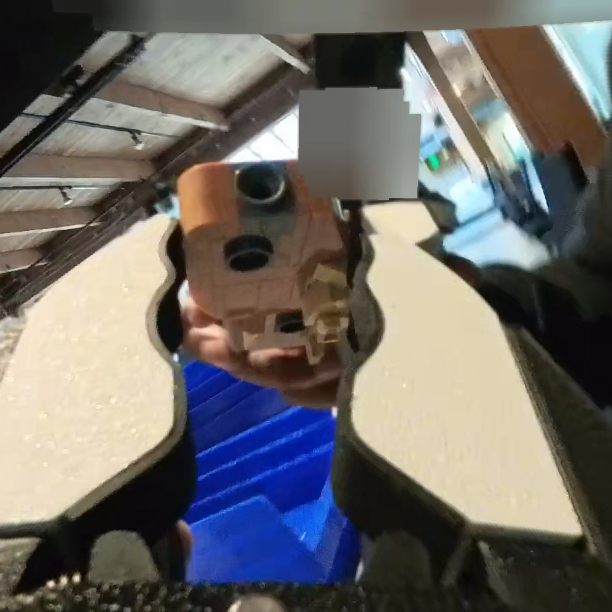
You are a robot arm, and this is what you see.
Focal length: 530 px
Check whether the distance from the camera to the surface at (566,307) exceeds 690 mm.
No.
how far the surface at (466,397) from the surface at (14,389)
66 mm.
how far away is the surface at (14,389) from the camera in this shot
76 mm.
distance from camera to the surface at (493,535)?
65 mm.
From the camera's point of view, is the surface at (466,397) more than 34 mm away?
Yes.
Let me know the depth of the surface at (97,375).
79 mm.
